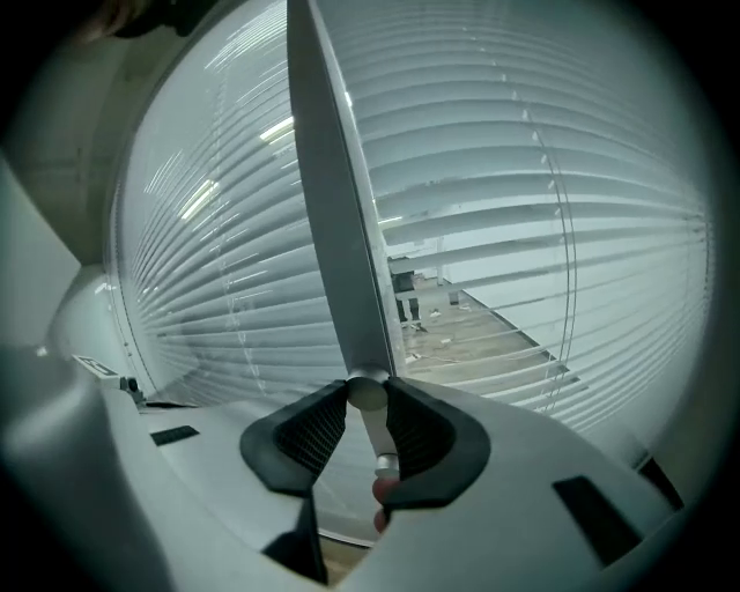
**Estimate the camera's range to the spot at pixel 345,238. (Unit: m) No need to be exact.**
0.10

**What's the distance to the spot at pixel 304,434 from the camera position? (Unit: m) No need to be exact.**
0.07

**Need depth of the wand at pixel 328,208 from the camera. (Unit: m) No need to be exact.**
0.10

